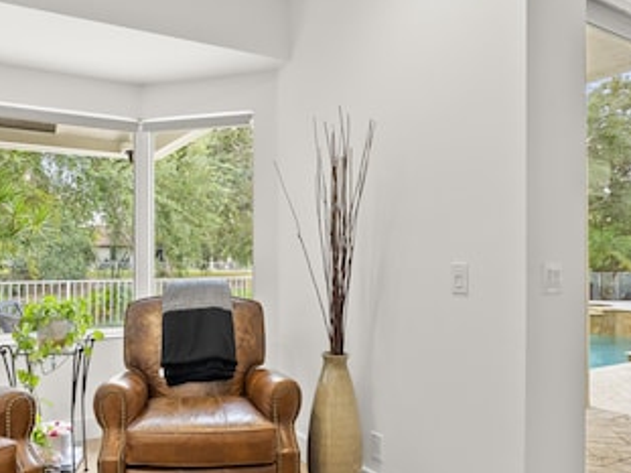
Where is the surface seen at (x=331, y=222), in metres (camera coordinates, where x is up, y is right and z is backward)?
(0.07, 0.07, -2.78)

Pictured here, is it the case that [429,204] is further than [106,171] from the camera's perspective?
No

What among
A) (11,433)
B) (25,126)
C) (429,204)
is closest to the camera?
(11,433)

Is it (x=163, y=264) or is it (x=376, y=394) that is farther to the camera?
(x=163, y=264)

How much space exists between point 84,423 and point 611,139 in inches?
121

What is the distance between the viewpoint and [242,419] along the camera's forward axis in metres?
2.35

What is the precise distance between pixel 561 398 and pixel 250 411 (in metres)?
1.23

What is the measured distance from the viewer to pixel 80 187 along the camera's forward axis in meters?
3.66

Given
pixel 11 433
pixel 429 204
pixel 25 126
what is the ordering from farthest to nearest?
pixel 25 126 > pixel 429 204 > pixel 11 433

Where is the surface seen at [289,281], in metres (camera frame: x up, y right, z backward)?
(-0.27, -0.17, -3.38)

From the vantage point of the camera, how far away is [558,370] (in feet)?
7.16

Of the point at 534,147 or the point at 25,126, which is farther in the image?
the point at 25,126

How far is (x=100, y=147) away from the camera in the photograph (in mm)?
3730

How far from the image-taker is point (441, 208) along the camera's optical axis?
239 centimetres

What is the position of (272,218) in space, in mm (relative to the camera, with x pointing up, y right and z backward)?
(112, -281, -3563)

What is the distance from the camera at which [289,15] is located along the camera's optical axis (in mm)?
3375

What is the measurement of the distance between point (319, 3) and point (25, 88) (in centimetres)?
184

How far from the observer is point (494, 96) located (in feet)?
7.17

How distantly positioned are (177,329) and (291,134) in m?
1.32

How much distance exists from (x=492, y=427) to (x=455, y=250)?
0.67 metres

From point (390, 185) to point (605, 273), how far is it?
3.24ft

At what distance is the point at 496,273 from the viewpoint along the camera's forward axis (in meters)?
2.17

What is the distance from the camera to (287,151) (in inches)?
134
